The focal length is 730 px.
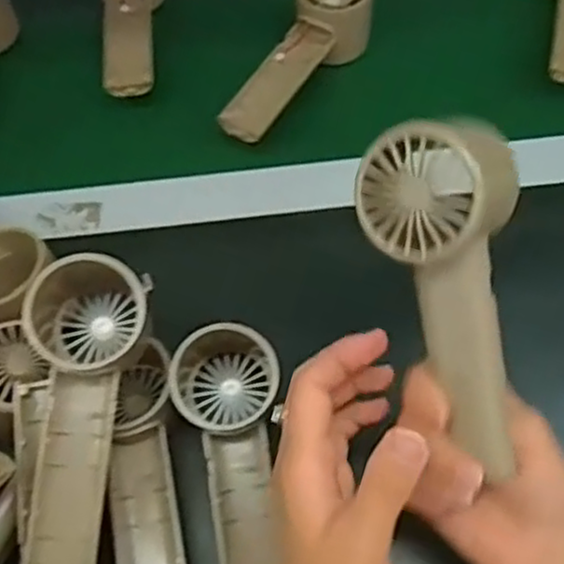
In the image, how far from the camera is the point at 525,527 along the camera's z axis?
33.0 cm

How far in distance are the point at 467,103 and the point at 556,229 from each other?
27.2 centimetres

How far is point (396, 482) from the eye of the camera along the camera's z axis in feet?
0.918

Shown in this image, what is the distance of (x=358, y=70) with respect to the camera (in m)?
0.722

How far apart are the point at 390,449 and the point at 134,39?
39.0 cm

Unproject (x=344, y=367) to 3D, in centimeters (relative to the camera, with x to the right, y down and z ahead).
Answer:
(2.8, 3.9, 32.4)

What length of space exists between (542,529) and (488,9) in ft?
1.754

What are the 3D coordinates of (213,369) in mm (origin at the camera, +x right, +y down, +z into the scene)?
(-42, 54, 447)

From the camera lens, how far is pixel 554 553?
0.325 meters

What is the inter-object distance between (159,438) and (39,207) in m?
0.209

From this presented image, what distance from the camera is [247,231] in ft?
1.761

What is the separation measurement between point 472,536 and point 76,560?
7.58 inches

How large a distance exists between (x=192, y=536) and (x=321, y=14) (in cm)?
37.4

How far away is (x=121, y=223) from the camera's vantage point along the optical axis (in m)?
0.513

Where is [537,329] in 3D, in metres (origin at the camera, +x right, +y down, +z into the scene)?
(0.165, 0.031, 0.471)

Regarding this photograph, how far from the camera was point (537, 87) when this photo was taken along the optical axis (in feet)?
2.353

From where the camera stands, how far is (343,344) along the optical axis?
0.327m

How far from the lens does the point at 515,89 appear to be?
0.722 m
